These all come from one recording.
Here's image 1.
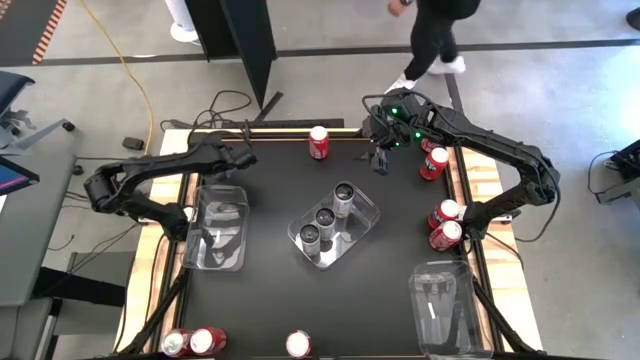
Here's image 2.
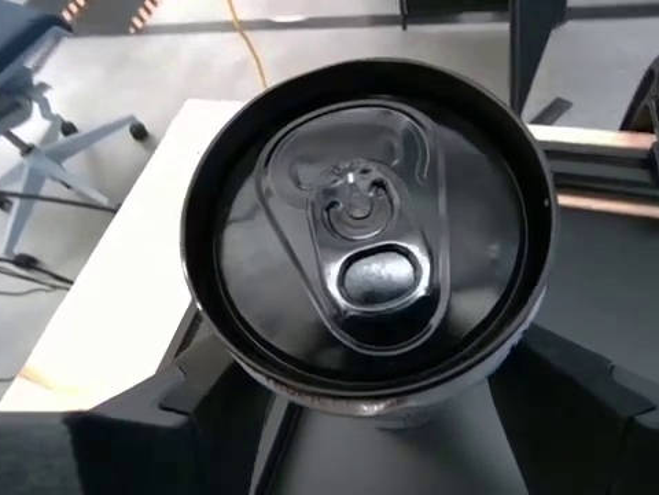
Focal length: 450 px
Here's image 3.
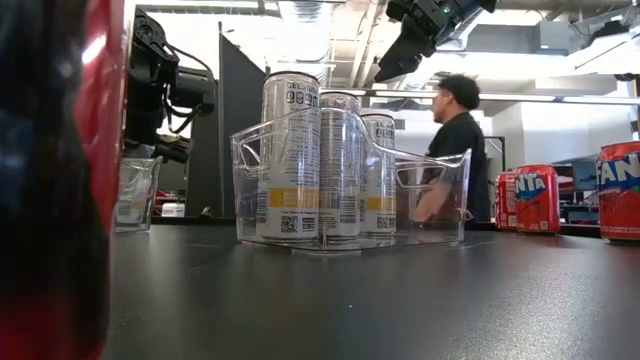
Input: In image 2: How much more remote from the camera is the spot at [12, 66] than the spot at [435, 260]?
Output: 1162 millimetres
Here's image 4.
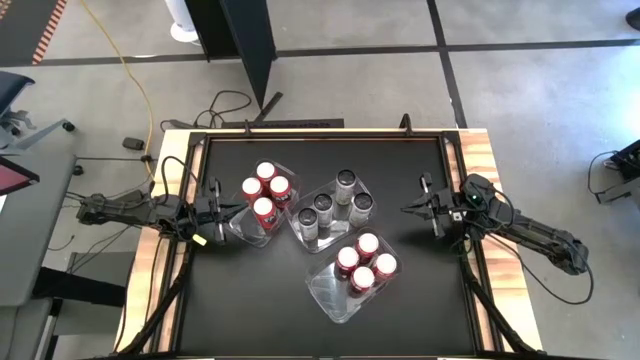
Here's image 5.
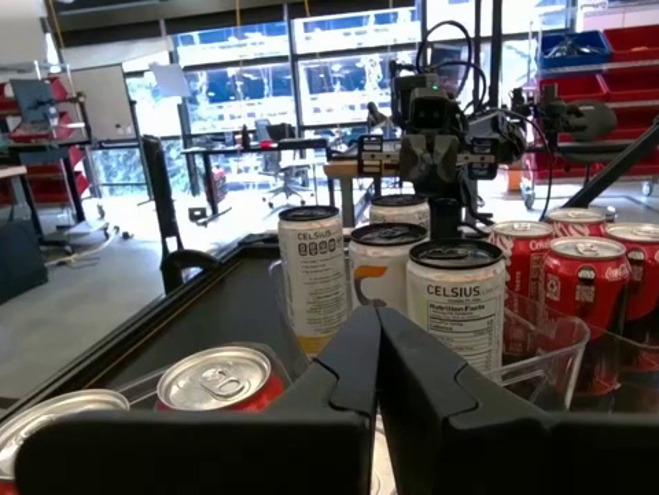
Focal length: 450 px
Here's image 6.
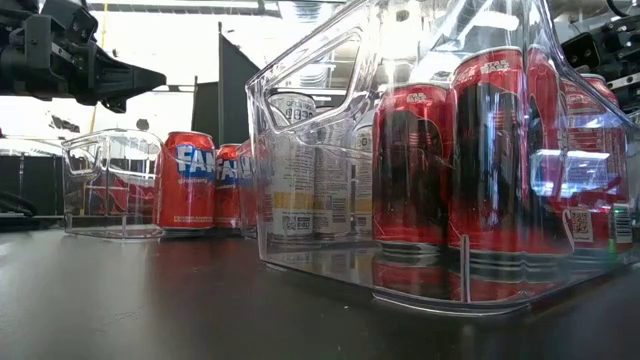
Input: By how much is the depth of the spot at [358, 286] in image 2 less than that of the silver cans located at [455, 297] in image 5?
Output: 214 millimetres
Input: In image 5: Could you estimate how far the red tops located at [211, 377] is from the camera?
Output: 245 millimetres
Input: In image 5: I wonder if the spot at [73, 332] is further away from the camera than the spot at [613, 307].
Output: Yes
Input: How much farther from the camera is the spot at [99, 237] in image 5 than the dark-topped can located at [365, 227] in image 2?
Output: 3959 millimetres
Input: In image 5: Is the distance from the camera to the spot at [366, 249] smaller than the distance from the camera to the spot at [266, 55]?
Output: Yes
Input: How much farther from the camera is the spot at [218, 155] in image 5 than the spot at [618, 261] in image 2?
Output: 3859 millimetres
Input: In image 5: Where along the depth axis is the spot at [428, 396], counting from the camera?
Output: 63 millimetres
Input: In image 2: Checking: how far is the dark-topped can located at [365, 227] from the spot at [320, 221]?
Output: 7 millimetres
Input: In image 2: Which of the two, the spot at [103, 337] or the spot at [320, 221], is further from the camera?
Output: The spot at [103, 337]
